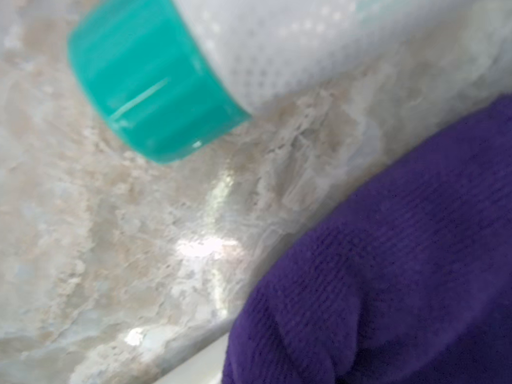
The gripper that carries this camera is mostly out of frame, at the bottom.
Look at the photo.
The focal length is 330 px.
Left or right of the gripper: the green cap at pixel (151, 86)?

left

